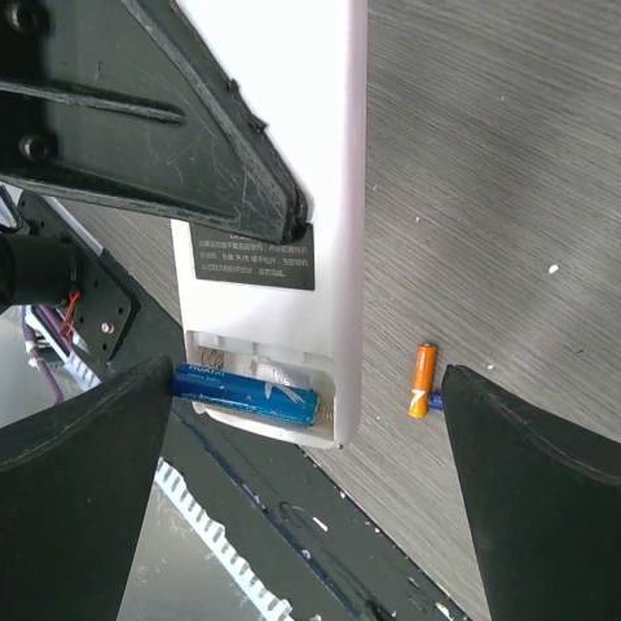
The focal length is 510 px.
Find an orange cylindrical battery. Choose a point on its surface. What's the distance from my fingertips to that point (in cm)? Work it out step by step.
Where the fingertips would meet: at (305, 371), depth ≈ 14.9 cm
Orange cylindrical battery: at (426, 355), depth ≈ 29.1 cm
Ahead = object depth − fingertip depth = 29.1 − 14.9 = 14.2 cm
Right of the fingertips ≈ 6.7 cm
Down from the fingertips ≈ 0.8 cm
Distance = √(ahead² + right² + down²) = √(14.2² + 6.7² + 0.8²) = 15.7 cm
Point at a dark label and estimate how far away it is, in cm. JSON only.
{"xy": [228, 258], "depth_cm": 13.4}
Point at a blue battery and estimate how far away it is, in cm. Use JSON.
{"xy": [211, 387], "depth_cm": 14.3}
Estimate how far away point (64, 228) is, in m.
0.472
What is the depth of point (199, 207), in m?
0.121
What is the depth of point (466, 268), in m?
0.285
